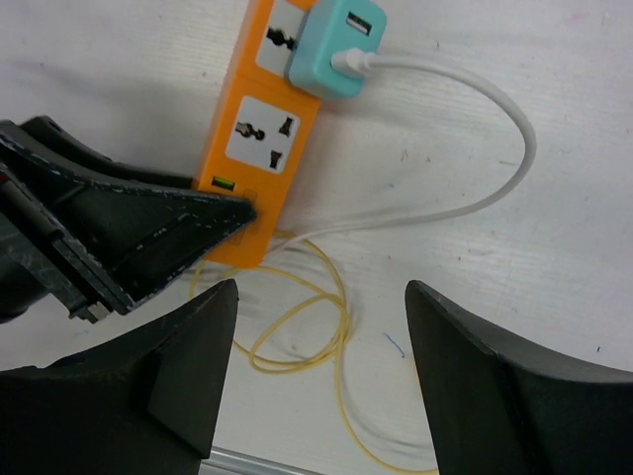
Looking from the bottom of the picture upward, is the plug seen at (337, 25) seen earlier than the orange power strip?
No

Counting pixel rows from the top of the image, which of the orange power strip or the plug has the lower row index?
The plug

